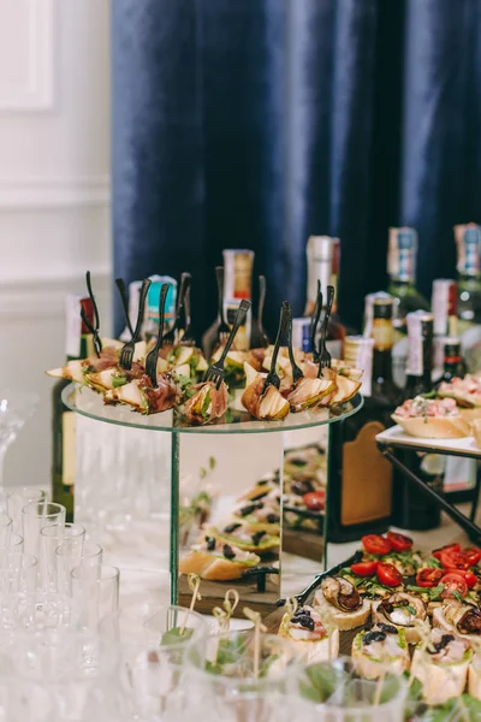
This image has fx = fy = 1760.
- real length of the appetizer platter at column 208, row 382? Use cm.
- 33 cm
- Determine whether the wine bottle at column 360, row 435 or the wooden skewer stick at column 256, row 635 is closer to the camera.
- the wooden skewer stick
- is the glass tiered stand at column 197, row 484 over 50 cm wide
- no
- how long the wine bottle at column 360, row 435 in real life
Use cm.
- 30 cm
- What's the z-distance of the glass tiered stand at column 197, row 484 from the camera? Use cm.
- 188 cm
